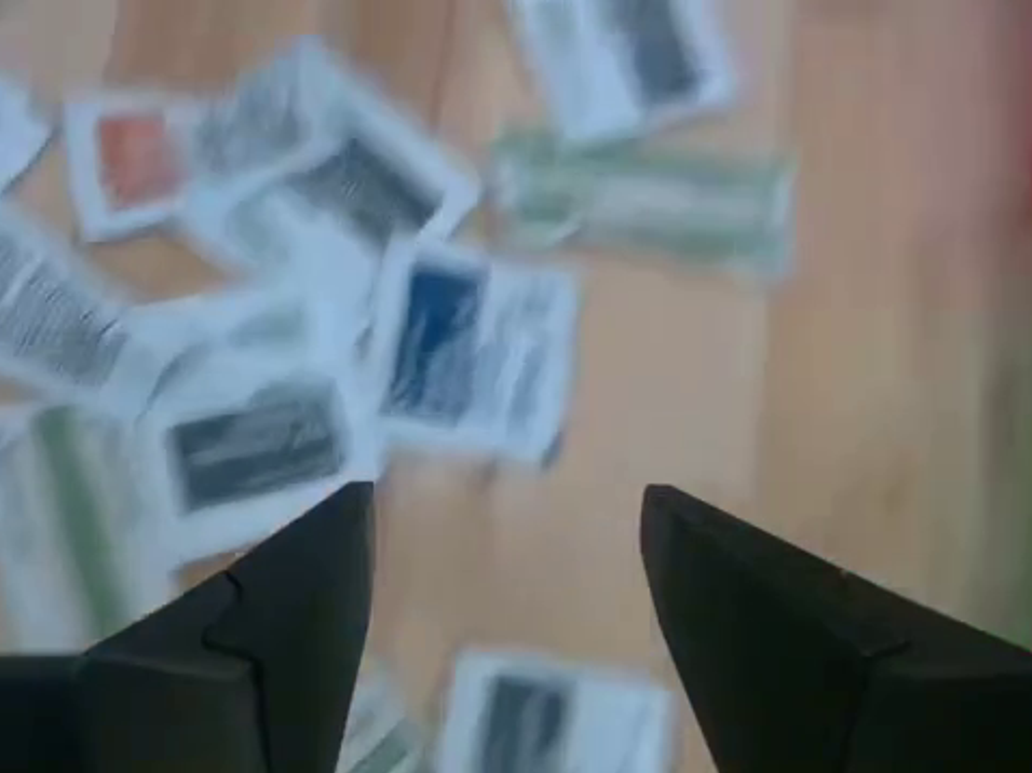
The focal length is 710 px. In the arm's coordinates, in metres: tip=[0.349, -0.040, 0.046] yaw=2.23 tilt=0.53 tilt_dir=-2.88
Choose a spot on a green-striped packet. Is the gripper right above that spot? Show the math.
Green-striped packet: at (694, 206)
Spot straight below the gripper: (438, 503)
Offset right in the picture ≈ 0.070 m
Offset up in the picture ≈ 0.080 m
Picture right, in the arm's axes = (cos(yaw), sin(yaw)) = (cos(2.23), sin(2.23)) = (-0.612, 0.790)
Picture up, in the arm's axes = (-sin(yaw), cos(yaw)) = (-0.790, -0.612)
Move = offset right · picture right + offset up · picture up = 0.070 · (-0.612, 0.790) + 0.080 · (-0.790, -0.612) = (-0.106, 0.006) m
Goal = tip + move = (0.349, -0.040) + (-0.106, 0.006) = (0.243, -0.034) m
Distance to move = √((-0.106)² + 0.006²) = 0.106 m
Lined up (within 0.02 m)? 0.106 ≥ 0.02, so no
